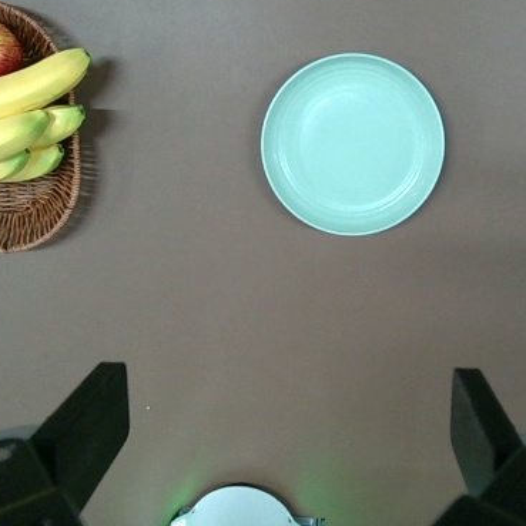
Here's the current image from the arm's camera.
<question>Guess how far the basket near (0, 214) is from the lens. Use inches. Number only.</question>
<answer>25.5</answer>
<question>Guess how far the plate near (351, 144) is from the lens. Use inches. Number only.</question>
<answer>24.4</answer>
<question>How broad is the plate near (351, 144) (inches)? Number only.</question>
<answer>7.9</answer>
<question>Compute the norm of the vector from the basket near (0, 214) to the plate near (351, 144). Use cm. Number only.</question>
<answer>42.0</answer>
